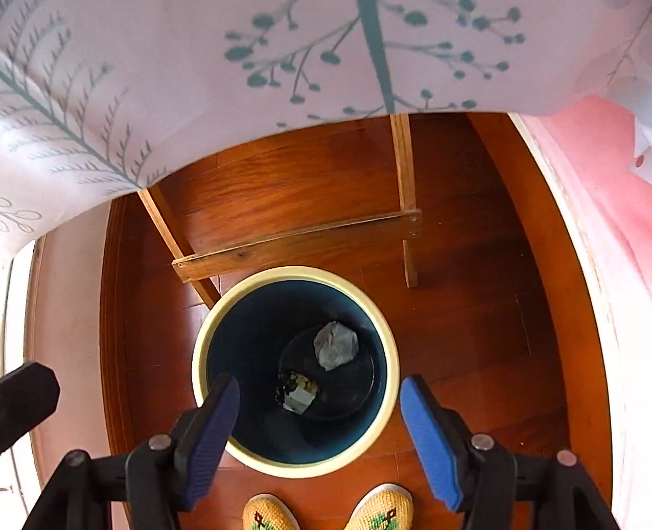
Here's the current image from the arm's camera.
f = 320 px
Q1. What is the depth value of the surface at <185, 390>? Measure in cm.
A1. 59.1 centimetres

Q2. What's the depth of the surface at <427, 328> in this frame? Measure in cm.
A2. 54.0 centimetres

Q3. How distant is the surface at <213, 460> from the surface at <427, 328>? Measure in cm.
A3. 51.5 centimetres

